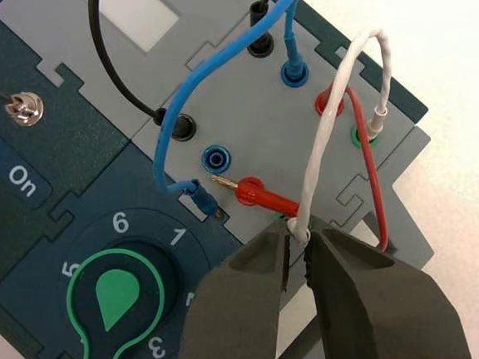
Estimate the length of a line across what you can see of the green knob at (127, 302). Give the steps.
Physical size: about 4.0 cm
Endpoints: (70, 319), (163, 293)
Size in the image = sqrt((163 - 70)^2 + (319 - 293)^2) = 97 px
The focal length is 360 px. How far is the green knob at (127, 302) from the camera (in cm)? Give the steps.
Depth = focal length * physical size / size in the image = 360 * 4.0 / 97 = 14.8 cm
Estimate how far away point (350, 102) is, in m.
0.172
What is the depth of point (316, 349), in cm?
16.4
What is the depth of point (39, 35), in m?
0.178
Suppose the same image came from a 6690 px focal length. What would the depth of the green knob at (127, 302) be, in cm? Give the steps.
Depth = focal length * physical size / size in the image = 6690 * 4.0 / 97 = 275.9 cm
